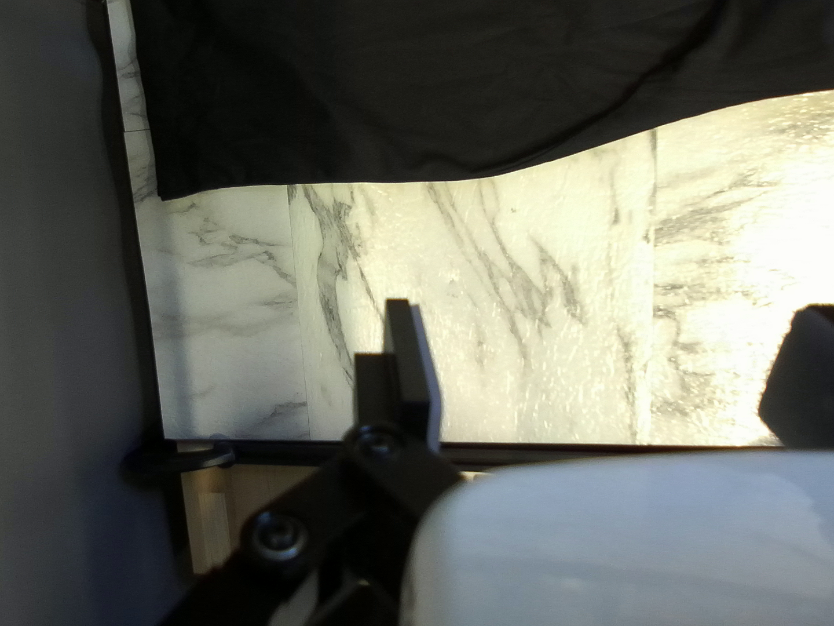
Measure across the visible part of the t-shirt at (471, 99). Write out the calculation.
Actual size ≈ 50.5 cm
Edges: (146, 99), (758, 99)
Apparent size = 758 - 146 = 612 px
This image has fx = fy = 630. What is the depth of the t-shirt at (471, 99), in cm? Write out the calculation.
Depth = focal length × actual size / apparent size = 630 × 50.5 / 612 = 52.0 cm
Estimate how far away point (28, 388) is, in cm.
50.8
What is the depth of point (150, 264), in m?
0.615
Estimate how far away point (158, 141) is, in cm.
58.4
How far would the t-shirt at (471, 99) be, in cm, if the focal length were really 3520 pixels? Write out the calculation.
Depth = focal length × actual size / apparent size = 3520 × 50.5 / 612 = 290.5 cm
